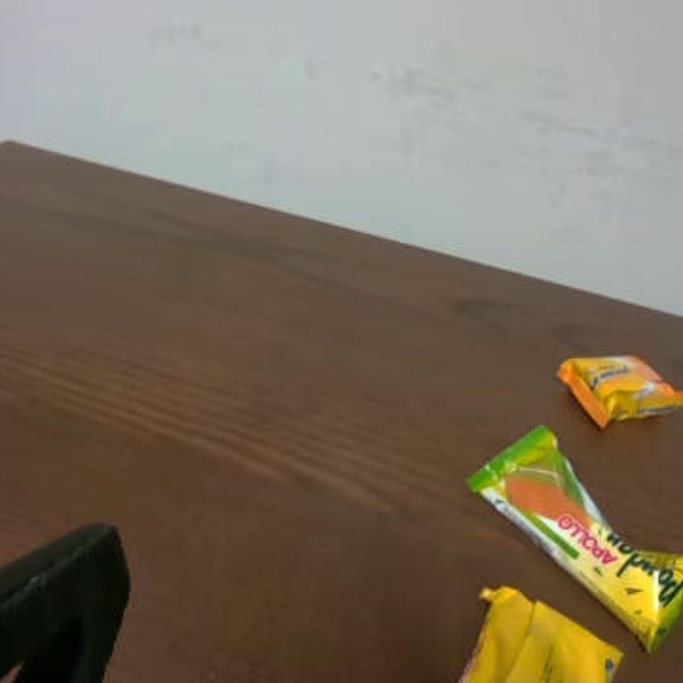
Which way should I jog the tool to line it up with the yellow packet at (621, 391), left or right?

right

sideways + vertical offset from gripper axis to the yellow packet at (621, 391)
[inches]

right 5.8; down 5.7

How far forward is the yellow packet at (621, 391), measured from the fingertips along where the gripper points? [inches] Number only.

11.6

